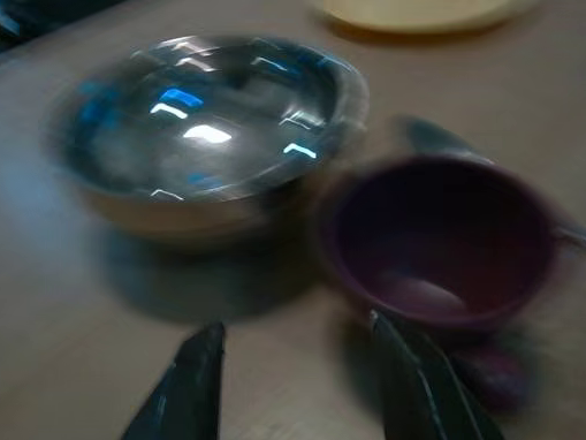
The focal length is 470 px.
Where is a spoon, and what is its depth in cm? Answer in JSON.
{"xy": [426, 137], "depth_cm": 32.4}
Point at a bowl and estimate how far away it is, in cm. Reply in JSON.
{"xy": [193, 143], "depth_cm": 30.1}
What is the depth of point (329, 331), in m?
0.239
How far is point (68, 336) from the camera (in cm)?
25.3
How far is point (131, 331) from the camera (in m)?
0.254
